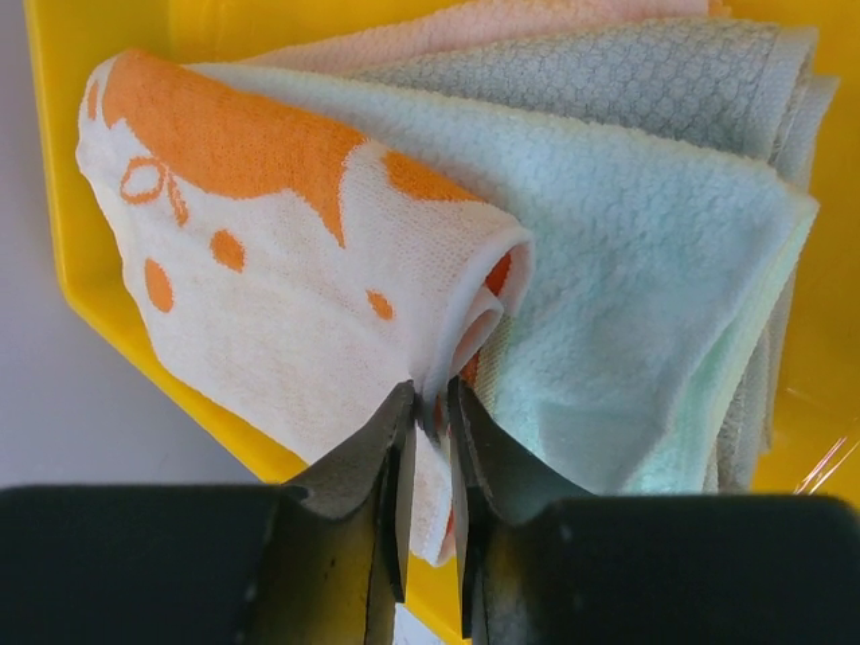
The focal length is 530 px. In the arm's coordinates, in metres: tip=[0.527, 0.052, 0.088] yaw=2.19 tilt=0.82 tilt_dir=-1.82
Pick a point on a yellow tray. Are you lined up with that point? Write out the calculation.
Yellow tray: pixel (75, 34)
Where the gripper would land if lowered straight down: (443, 383)
Offset right in the image ≈ -0.205 m
Offset up in the image ≈ 0.122 m
Image right, in the arm's axes = (cos(yaw), sin(yaw)) = (cos(2.19), sin(2.19)) = (-0.580, 0.814)
Image up, in the arm's axes = (-sin(yaw), cos(yaw)) = (-0.814, -0.580)
Move = offset right * image right + offset up * image up = -0.205 * (-0.580, 0.814) + 0.122 * (-0.814, -0.580) = (0.020, -0.238) m
New position = tip + move = (0.527, 0.052) + (0.020, -0.238) = (0.547, -0.186) m
Length of the move = sqrt(0.020^2 + (-0.238)^2) = 0.239 m
Lined up (within 0.02 m)? 0.239 >= 0.02, so no
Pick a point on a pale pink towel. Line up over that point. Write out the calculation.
Pale pink towel: pixel (476, 23)
Where the gripper would land if lowered straight down: (443, 383)
Offset right in the image ≈ -0.008 m, ignoring height (the point only appears right of the landing spot because of the viewpoint)
Offset up in the image ≈ 0.101 m
Image right, in the arm's axes = (cos(yaw), sin(yaw)) = (cos(2.19), sin(2.19)) = (-0.580, 0.814)
Image up, in the arm's axes = (-sin(yaw), cos(yaw)) = (-0.814, -0.580)
Move = offset right * image right + offset up * image up = -0.008 * (-0.580, 0.814) + 0.101 * (-0.814, -0.580) = (-0.078, -0.065) m
New position = tip + move = (0.527, 0.052) + (-0.078, -0.065) = (0.449, -0.013) m
Length of the move = sqrt((-0.078)^2 + (-0.065)^2) = 0.102 m
Already lined up (within 0.02 m)? 0.102 >= 0.02, so no
